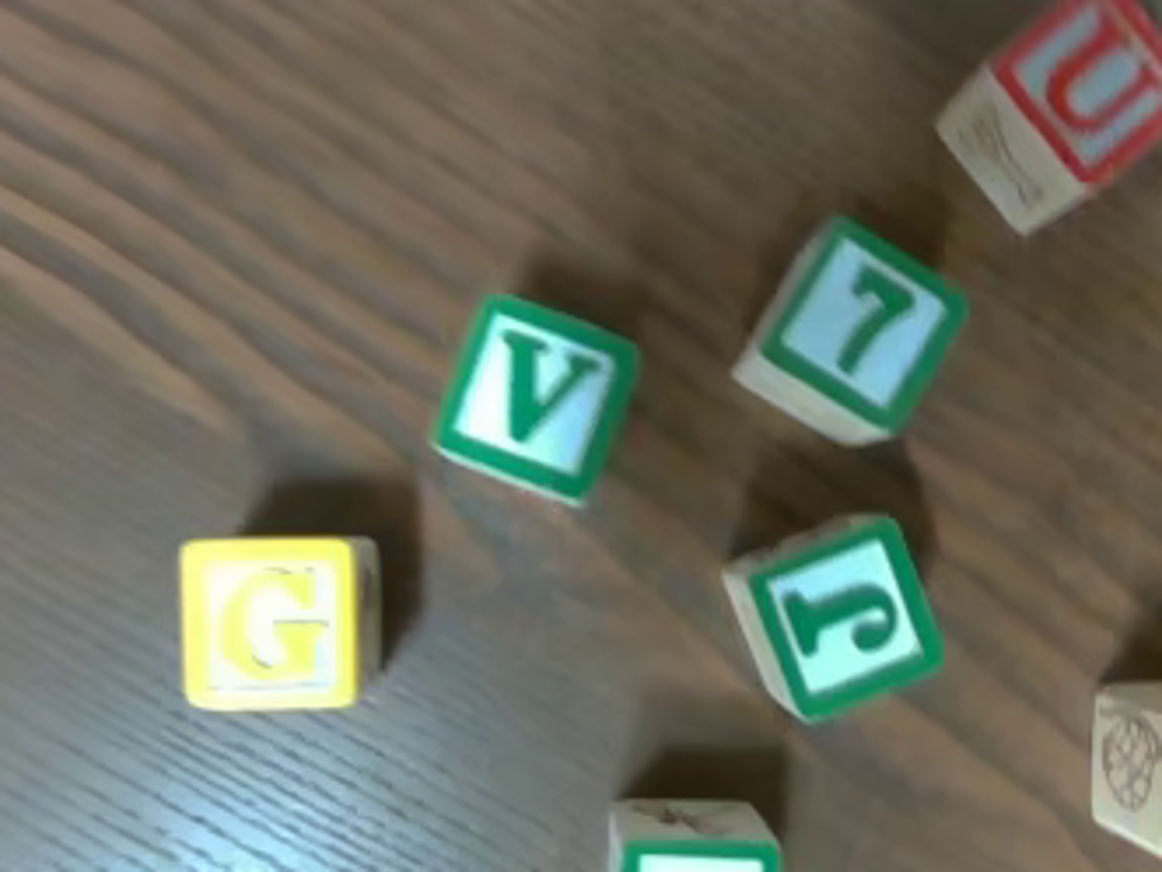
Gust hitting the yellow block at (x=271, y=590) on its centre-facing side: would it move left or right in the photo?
left
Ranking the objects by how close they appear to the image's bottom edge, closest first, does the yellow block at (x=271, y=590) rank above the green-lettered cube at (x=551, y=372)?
yes
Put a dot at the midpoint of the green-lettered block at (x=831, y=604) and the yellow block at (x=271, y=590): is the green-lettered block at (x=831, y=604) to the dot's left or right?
right
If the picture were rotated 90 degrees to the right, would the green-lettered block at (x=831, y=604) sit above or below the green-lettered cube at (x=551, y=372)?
below
